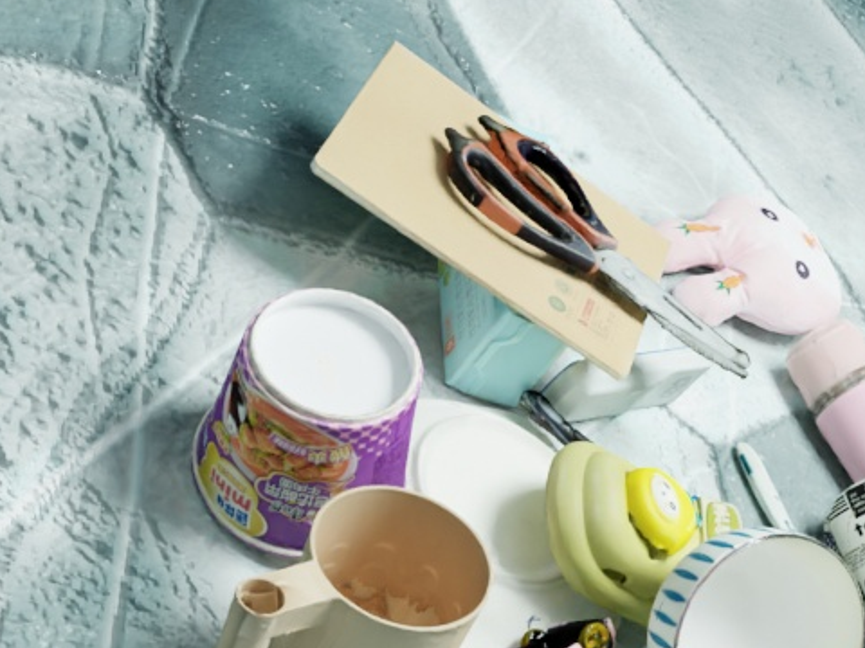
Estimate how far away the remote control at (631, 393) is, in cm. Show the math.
Edge pixels: (542, 391), (710, 368)
Actual size across the line of sight ≈ 10.6 cm
Size in pixels = sqrt((710 - 542)^2 + (391 - 368)^2) = 170 px
Focal length ≈ 1650 px
Depth = focal length * actual size / size in pixels = 1650 * 10.6 / 170 = 102.9 cm
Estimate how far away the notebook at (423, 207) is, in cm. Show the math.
Edge pixels: (343, 111), (644, 323)
Actual size across the line of sight ≈ 21.4 cm
Size in pixels = sqrt((644 - 343)^2 + (323 - 111)^2) = 368 px
Depth = focal length * actual size / size in pixels = 1650 * 21.4 / 368 = 96.0 cm
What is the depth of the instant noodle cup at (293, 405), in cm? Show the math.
Edge pixels: (298, 289), (297, 557)
Actual size across the line of sight ≈ 13.1 cm
Size in pixels = sqrt((298 - 297)^2 + (557 - 289)^2) = 268 px
Depth = focal length * actual size / size in pixels = 1650 * 13.1 / 268 = 80.7 cm
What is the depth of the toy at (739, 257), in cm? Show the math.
Edge pixels: (663, 267), (834, 267)
Actual size across the line of sight ≈ 12.4 cm
Size in pixels = 834 - 663 = 171 px
Depth = focal length * actual size / size in pixels = 1650 * 12.4 / 171 = 119.6 cm
